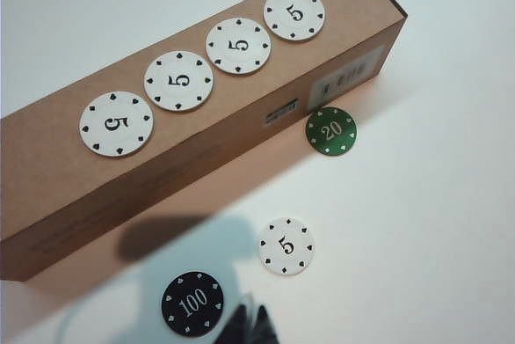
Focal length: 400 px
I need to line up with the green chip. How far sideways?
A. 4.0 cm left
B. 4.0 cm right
B. 4.0 cm right
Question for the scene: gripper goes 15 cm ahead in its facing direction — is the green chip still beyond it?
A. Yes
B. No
A. Yes
